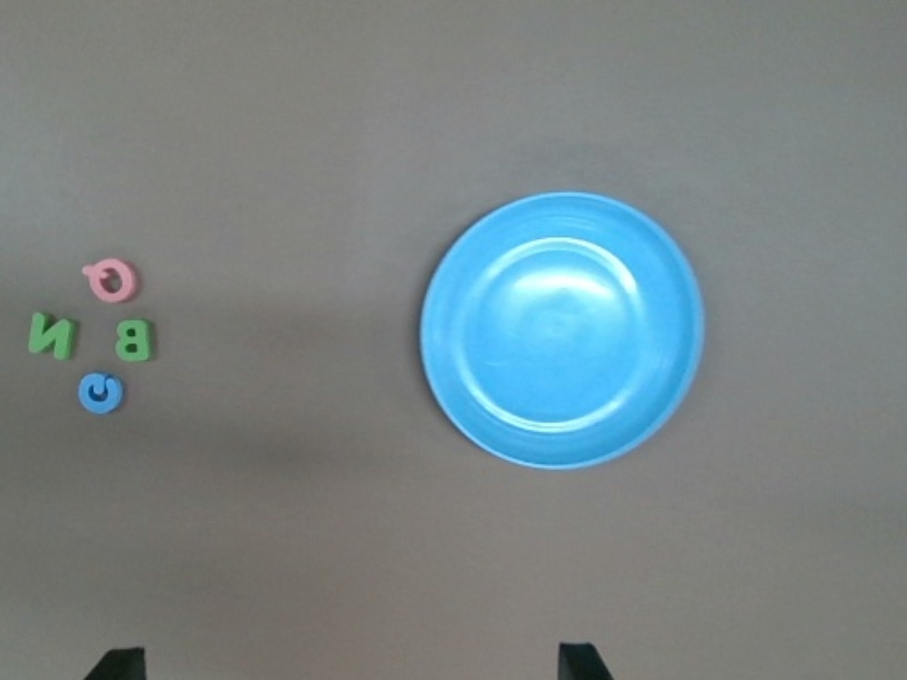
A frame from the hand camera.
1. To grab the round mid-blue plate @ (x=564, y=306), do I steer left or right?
Right, that's it.
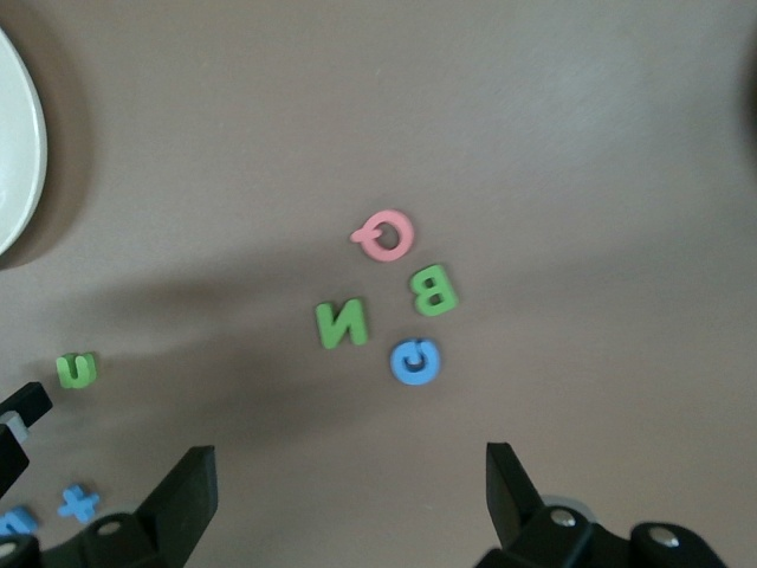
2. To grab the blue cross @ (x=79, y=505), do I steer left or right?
Left, that's it.
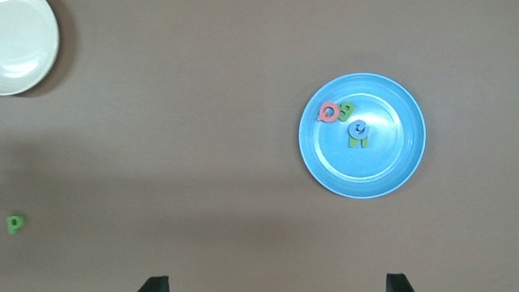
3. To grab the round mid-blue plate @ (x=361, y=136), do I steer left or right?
Right, that's it.
